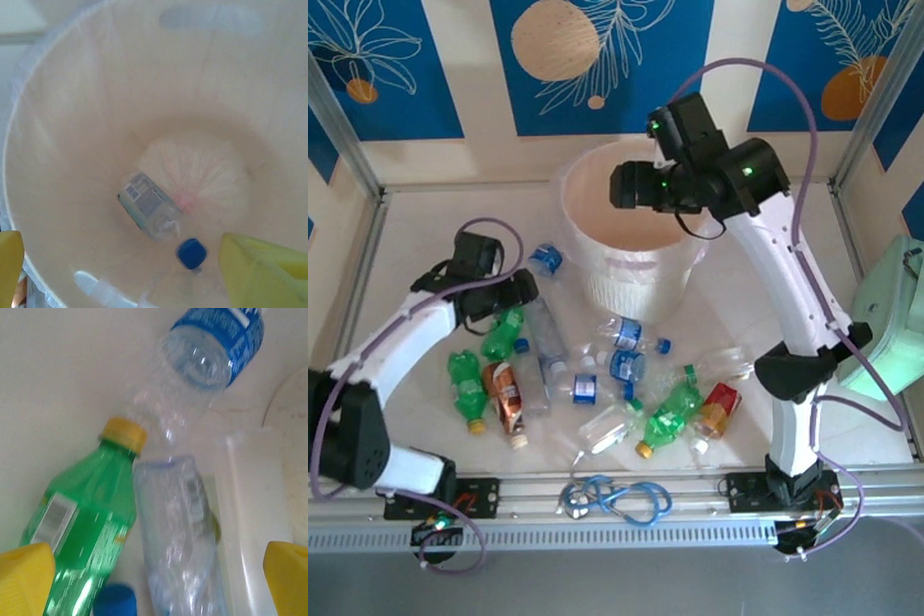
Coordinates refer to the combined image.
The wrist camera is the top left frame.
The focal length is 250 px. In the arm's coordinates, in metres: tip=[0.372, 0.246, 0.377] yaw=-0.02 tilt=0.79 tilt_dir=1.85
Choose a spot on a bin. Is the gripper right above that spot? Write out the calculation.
Bin: pixel (74, 128)
Where the gripper would land: (180, 230)
Gap right in the image ≈ -0.090 m
Gap up in the image ≈ 0.105 m
Image right, in the arm's axes = (cos(yaw), sin(yaw)) = (cos(-0.02), sin(-0.02)) = (1.000, -0.020)
Image up, in the arm's axes = (-sin(yaw), cos(yaw)) = (0.020, 1.000)
Move = gap right * image right + gap up * image up = -0.090 * (1.000, -0.020) + 0.105 * (0.020, 1.000) = (-0.088, 0.107) m
Target = tip + move = (0.372, 0.246) + (-0.088, 0.107) = (0.284, 0.353) m
Length of the move = sqrt((-0.088)^2 + 0.107^2) = 0.139 m
Lined up (within 0.02 m)? 0.139 >= 0.02, so no
